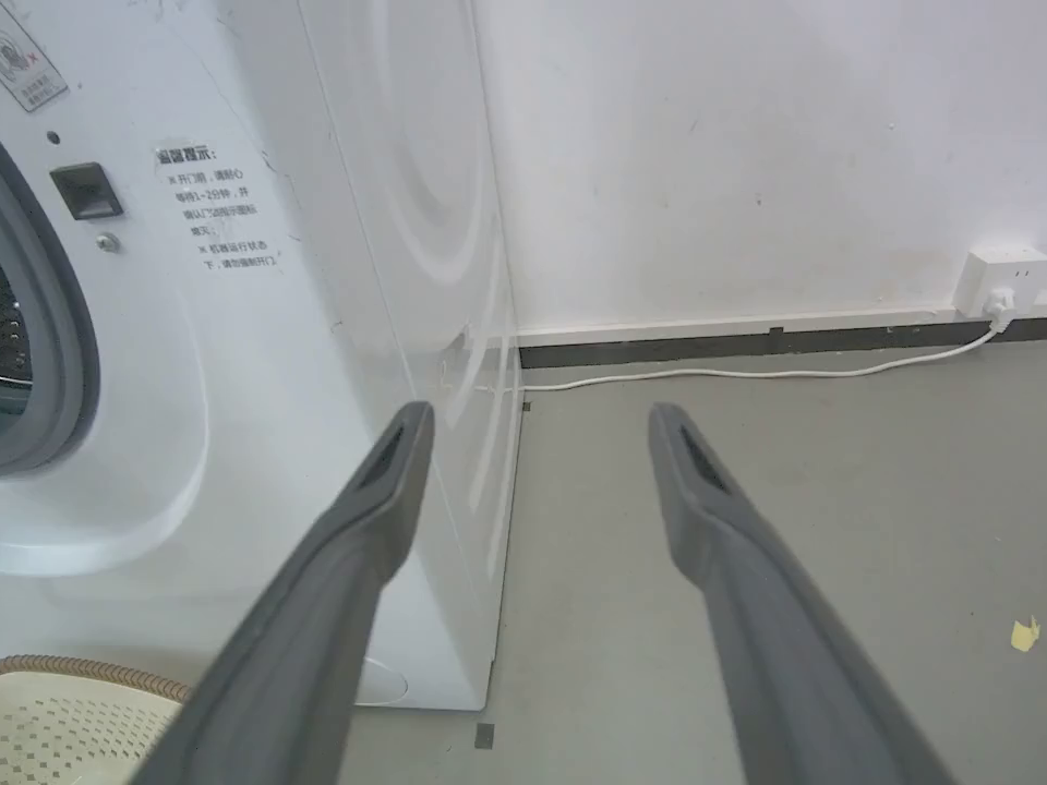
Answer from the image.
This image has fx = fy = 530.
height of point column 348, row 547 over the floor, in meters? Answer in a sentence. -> Its height is 0.475 m.
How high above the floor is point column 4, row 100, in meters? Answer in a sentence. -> Its height is 0.524 m.
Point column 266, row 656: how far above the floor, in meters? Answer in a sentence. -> It's 0.479 m up.
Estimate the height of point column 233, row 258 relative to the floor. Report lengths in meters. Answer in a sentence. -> It's 0.459 m up.
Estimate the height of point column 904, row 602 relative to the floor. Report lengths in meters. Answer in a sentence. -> It's 0.000 m up.
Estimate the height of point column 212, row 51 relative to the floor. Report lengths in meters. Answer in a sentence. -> Its height is 0.527 m.
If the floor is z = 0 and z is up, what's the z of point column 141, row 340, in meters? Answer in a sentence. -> Its height is 0.414 m.
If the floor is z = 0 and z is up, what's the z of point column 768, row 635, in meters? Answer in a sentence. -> Its height is 0.469 m.
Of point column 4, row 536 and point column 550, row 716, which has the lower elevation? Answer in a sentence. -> It's point column 550, row 716.
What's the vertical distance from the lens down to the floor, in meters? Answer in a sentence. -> The camera is at 0.537 m.
